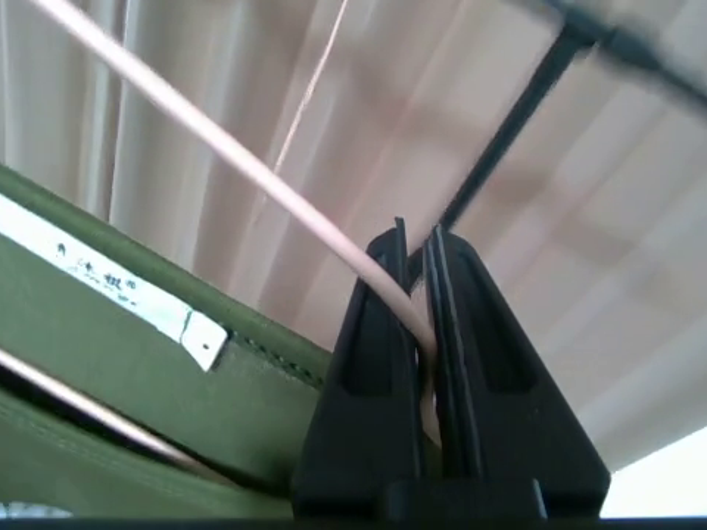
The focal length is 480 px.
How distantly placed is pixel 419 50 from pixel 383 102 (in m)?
0.094

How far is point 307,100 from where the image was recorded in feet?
2.450

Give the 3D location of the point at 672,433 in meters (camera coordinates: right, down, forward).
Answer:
(0.669, 0.354, 0.949)

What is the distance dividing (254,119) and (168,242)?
38.5 cm

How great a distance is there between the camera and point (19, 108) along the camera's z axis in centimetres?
89.4

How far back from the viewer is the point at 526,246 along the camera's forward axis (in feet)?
2.817

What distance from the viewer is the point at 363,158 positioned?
2.639 ft

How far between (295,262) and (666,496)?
2.845 ft

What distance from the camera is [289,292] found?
42.15 inches

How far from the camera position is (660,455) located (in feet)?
3.059

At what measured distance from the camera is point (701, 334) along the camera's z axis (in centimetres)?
84.2

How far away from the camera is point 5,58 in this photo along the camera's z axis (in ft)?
2.711

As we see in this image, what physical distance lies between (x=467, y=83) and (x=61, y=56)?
0.662 m

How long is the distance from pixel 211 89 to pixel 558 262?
0.677 metres

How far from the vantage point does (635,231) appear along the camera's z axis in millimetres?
791

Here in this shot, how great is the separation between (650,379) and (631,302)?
0.185 meters

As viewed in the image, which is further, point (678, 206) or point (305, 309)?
point (305, 309)

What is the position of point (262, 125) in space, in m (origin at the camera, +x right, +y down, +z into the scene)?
(-0.147, -0.231, 0.809)

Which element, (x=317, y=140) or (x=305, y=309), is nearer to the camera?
(x=317, y=140)

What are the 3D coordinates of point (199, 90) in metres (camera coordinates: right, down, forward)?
(-0.246, -0.283, 0.793)

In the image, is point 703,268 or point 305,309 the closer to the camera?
point 703,268
